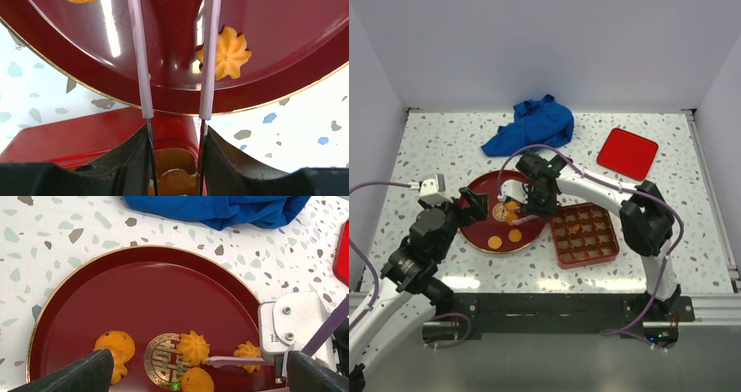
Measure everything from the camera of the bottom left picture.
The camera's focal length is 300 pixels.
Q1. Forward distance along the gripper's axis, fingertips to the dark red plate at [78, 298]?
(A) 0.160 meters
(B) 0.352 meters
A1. (A) 0.160 meters

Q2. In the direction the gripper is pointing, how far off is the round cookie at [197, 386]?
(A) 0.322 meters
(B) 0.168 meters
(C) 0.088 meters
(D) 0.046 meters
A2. (C) 0.088 meters

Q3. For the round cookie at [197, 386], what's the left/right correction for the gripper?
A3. left: 0.013 meters

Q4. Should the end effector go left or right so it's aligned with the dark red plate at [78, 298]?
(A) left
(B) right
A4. (A) left

